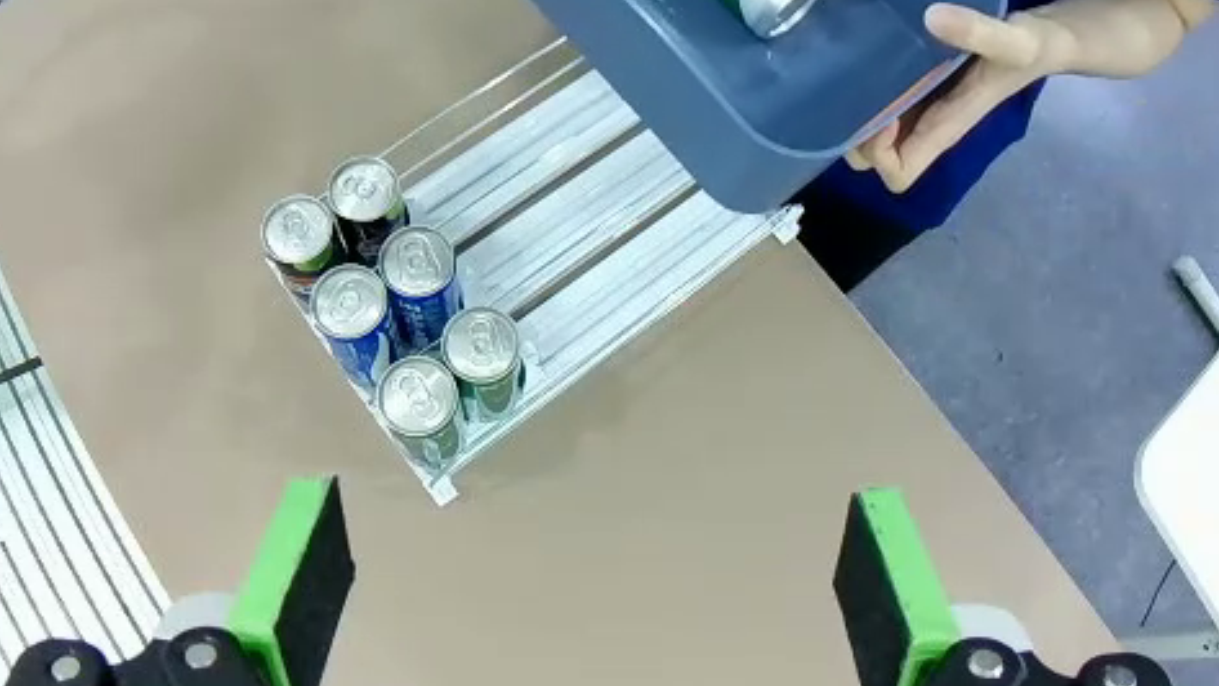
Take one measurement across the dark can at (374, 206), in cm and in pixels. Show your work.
Physical size ≈ 4.5 cm
Endpoints: (341, 221), (400, 195)
Size in the image = √((400 − 341)² + (221 − 195)²) = 64 px
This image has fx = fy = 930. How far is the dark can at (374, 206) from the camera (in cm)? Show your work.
Distance from the camera = focal length × physical size / size in the image = 930 × 4.5 / 64 = 65.4 cm
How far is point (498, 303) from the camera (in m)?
0.74
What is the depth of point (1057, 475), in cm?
166.1
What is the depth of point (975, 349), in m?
1.75
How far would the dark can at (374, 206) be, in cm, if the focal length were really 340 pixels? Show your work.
Distance from the camera = focal length × physical size / size in the image = 340 × 4.5 / 64 = 23.9 cm
